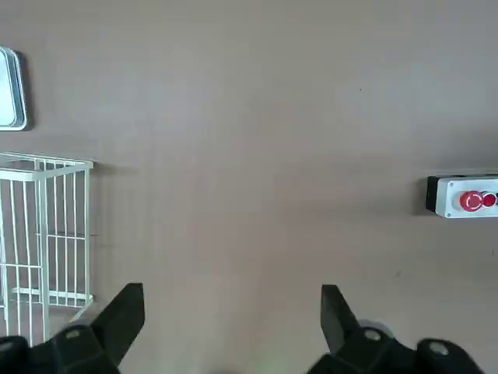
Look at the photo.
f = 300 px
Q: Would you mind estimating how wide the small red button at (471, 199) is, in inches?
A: Roughly 1.4 inches
